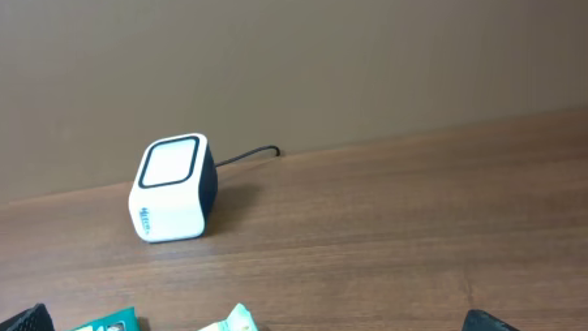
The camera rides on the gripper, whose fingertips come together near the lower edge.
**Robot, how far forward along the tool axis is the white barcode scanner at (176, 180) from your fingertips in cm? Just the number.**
37.4

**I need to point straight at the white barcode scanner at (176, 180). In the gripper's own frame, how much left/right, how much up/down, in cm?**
left by 9.5; down by 14.0

